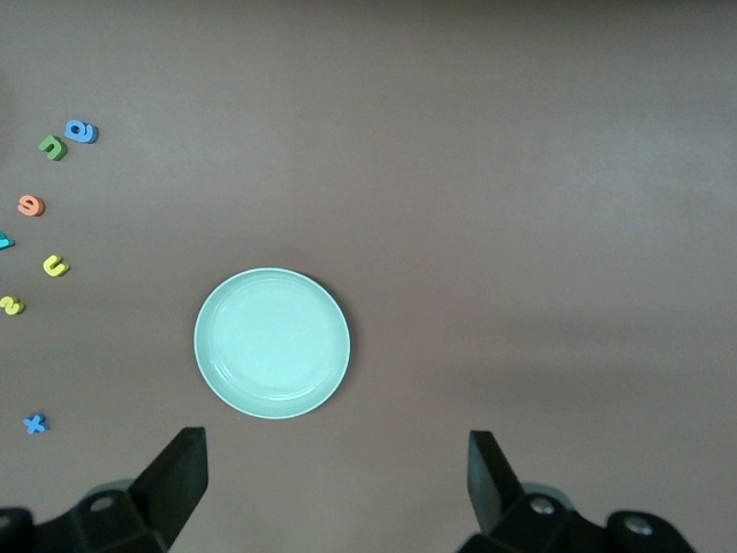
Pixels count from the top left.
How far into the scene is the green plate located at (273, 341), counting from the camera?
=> Its depth is about 0.58 m.
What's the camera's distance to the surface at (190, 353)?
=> The camera is 0.59 m from the surface at (190, 353).
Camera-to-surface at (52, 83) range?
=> I'd estimate 0.54 m.
